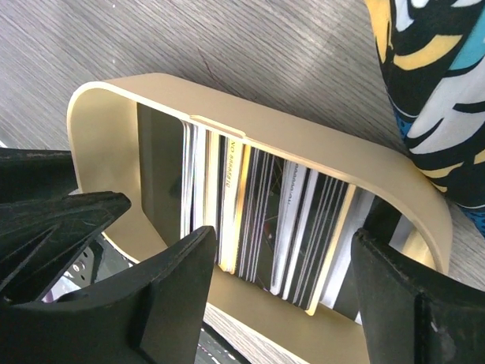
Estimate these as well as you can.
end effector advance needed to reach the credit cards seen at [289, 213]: 0.9 cm
